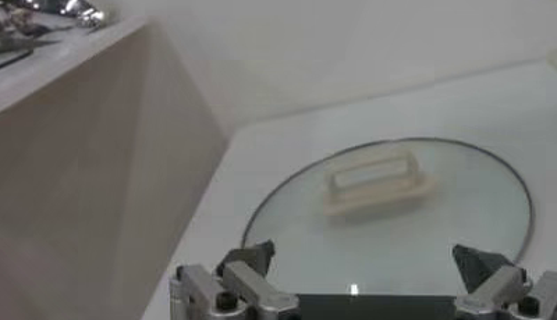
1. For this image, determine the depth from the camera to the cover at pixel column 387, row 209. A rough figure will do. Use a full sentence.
The camera is 45 centimetres from the cover at pixel column 387, row 209.
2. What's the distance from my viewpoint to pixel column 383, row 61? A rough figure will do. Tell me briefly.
It's about 68 centimetres away.
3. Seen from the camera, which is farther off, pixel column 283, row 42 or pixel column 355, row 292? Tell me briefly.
Pixel column 283, row 42 is farther.
